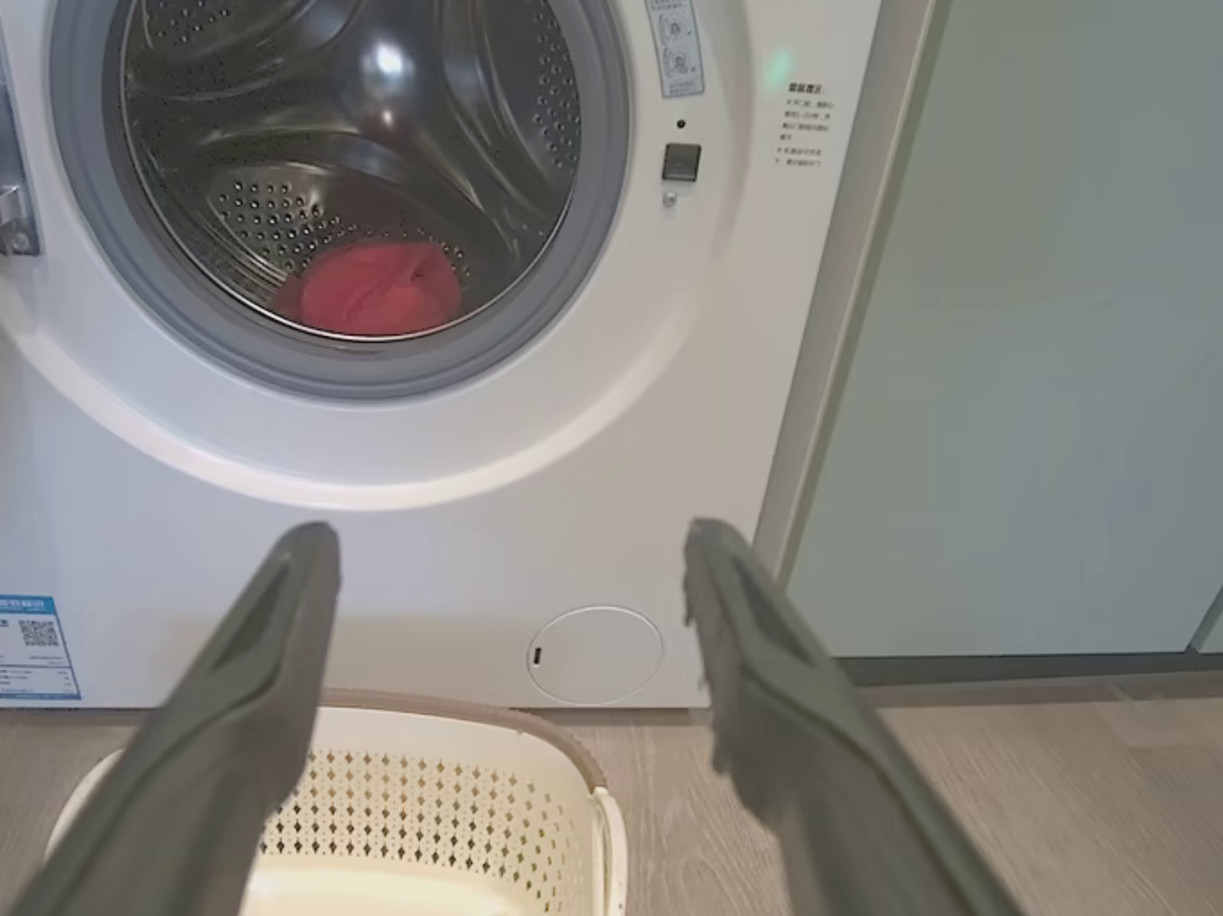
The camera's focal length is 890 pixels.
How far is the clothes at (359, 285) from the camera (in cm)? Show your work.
Physical size ≈ 11.2 cm
Endpoints: (289, 281), (461, 293)
Apparent size = √((461 − 289)² + (293 − 281)²) = 172 px
Distance = focal length × physical size ÷ apparent size = 890 × 11.2 ÷ 172 = 58.0 cm
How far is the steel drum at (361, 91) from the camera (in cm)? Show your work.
Physical size ≈ 26.1 cm
Endpoints: (124, 91), (575, 91)
Apparent size = 575 − 124 = 451 px
Distance = focal length × physical size ÷ apparent size = 890 × 26.1 ÷ 451 = 51.5 cm
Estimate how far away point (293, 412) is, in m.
0.615
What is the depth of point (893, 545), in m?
0.700
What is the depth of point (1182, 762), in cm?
79.2
